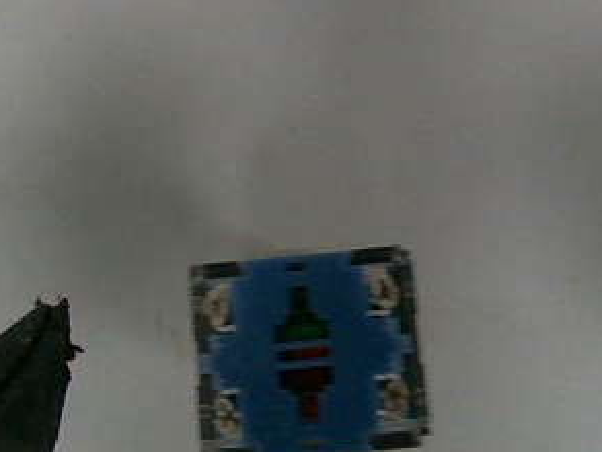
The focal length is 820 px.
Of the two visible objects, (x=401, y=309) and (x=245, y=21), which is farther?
(x=245, y=21)

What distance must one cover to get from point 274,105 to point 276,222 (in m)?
0.03

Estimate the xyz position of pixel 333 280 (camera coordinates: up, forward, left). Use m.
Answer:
(-0.008, 0.128, -0.005)

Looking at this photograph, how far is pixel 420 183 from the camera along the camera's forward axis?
203mm

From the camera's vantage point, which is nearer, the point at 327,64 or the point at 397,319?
the point at 397,319

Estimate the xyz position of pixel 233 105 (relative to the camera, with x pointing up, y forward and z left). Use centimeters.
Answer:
(3.1, 20.7, 1.7)

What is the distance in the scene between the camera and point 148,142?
0.21 meters

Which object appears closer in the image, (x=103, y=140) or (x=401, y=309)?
(x=401, y=309)

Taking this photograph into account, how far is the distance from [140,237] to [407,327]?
9.5 centimetres

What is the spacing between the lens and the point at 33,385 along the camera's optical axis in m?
0.09

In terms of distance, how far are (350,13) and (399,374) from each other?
0.11 m

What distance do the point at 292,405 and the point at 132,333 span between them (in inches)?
3.29

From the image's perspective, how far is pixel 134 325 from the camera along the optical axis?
20.0 centimetres

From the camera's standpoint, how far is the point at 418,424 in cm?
12.5

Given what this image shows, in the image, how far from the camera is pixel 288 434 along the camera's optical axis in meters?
0.12

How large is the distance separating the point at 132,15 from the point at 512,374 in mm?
131

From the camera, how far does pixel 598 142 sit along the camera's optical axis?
203 millimetres

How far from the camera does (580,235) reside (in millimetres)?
200

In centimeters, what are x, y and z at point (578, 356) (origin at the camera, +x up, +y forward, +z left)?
(-3.1, 19.6, -6.6)

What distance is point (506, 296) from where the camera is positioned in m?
0.20

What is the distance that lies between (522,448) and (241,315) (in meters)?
0.10
